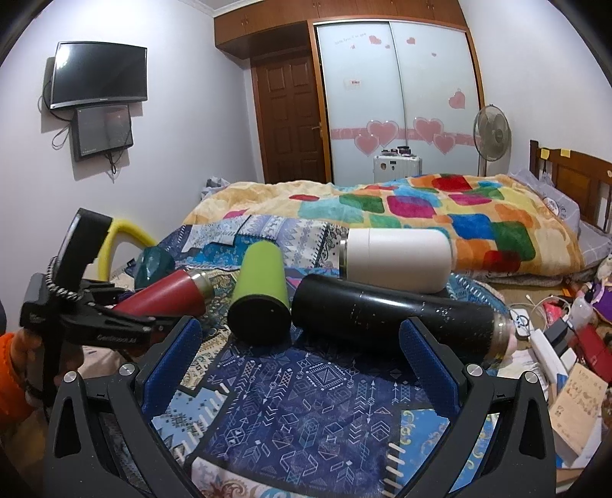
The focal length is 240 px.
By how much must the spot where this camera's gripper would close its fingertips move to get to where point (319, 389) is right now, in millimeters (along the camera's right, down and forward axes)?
(16, 80, 52)

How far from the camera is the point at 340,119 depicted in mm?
1846

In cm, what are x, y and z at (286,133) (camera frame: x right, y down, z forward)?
(-15.1, -144.5, 257.4)

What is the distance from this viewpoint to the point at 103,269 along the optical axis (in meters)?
0.979

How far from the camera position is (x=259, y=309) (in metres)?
0.218

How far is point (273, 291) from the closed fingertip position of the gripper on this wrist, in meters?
0.104

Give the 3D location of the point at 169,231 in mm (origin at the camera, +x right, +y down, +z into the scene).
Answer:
(-939, -166, 1524)

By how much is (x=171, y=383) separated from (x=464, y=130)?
240.1 cm

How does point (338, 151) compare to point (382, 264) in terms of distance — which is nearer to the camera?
point (382, 264)

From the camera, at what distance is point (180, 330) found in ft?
0.303

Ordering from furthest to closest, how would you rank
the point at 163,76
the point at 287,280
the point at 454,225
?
1. the point at 163,76
2. the point at 454,225
3. the point at 287,280

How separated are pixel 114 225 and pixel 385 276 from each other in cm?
140.4

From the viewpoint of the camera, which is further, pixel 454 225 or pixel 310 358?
pixel 454 225

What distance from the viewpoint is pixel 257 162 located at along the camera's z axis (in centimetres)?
282.2

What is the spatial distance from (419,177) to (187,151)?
167.5cm

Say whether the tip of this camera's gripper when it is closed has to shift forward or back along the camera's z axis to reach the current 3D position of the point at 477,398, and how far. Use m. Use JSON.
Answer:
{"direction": "back", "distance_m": 0.082}

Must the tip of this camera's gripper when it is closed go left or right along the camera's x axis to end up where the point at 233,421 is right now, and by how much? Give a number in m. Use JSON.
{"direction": "left", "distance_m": 0.055}

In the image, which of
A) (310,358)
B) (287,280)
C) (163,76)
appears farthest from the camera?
(163,76)

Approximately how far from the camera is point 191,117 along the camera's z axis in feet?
5.292

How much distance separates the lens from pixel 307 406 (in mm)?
165

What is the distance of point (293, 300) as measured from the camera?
0.224 m

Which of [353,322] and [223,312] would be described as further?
[223,312]

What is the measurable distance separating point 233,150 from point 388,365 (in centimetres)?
258.1

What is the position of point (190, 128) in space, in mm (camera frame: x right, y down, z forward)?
(-908, -1048, 1621)

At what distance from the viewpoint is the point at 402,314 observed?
0.176 m

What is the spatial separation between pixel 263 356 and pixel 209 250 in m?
0.482

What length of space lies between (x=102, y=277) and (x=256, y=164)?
7.612 feet
